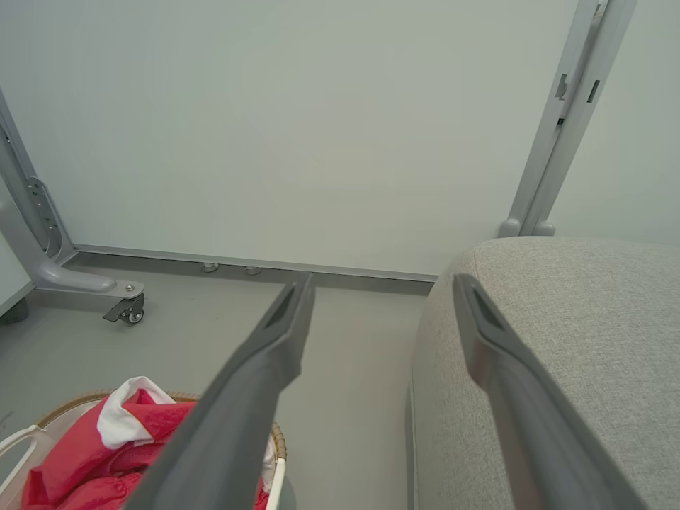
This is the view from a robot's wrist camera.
Question: Let me know whether the spot at (53, 486) is farther from the camera than 20 centimetres.
Answer: yep

Question: Let me know whether the spot at (605, 382) is farther from the camera than 40 centimetres.
Answer: nope

Question: Let me know whether the spot at (185, 171) is farther from the camera than 40 centimetres.
Answer: yep

